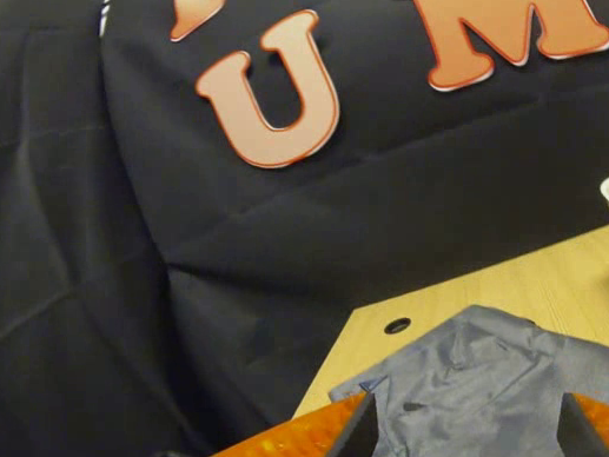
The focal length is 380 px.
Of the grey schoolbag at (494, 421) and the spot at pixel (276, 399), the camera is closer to the grey schoolbag at (494, 421).
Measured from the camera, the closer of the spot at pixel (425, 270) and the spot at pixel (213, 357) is the spot at pixel (425, 270).
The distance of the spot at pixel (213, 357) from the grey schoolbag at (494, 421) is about 87.2 centimetres.
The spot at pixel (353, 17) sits 61.9 centimetres from the camera.
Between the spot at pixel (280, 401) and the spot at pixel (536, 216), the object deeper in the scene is the spot at pixel (280, 401).
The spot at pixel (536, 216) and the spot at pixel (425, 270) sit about 27.2 centimetres from each other.
